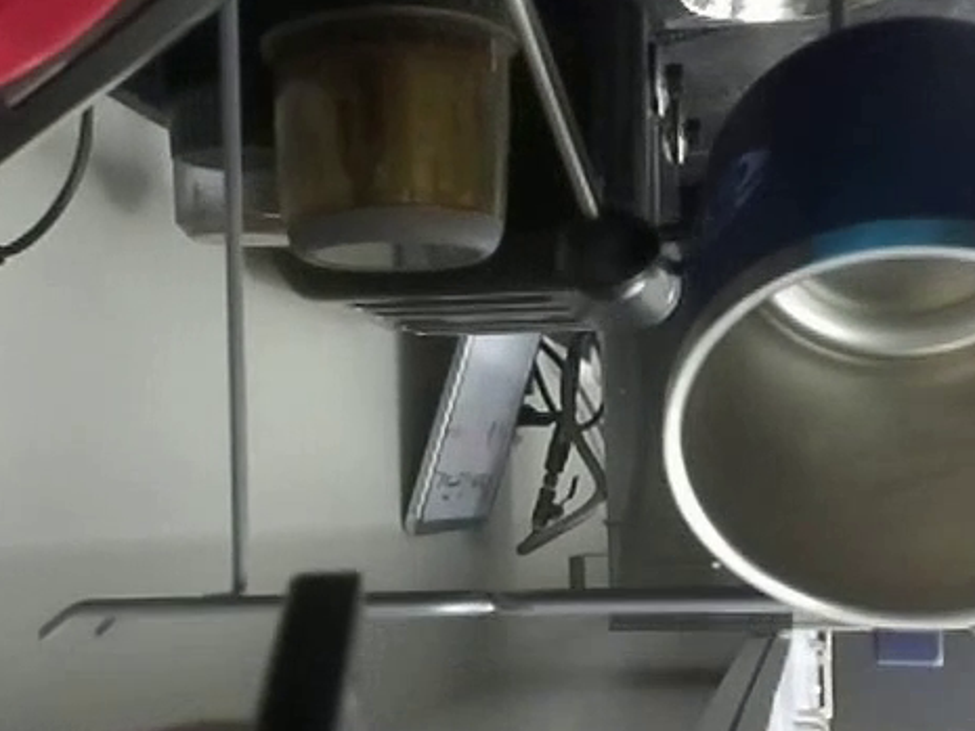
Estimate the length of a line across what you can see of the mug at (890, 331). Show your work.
Actual size ≈ 12.1 cm
Edge pixels: (817, 42), (965, 625)
Apparent size = √((965 - 817)² + (625 - 42)²) = 601 px
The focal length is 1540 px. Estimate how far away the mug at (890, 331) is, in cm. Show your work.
Depth = focal length · actual size / apparent size = 1540 · 12.1 / 601 = 31.0 cm
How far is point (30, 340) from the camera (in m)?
0.719
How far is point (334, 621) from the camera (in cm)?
14.2
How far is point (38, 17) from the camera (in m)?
0.236
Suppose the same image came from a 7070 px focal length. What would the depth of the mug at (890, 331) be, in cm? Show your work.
Depth = focal length · actual size / apparent size = 7070 · 12.1 / 601 = 142.3 cm
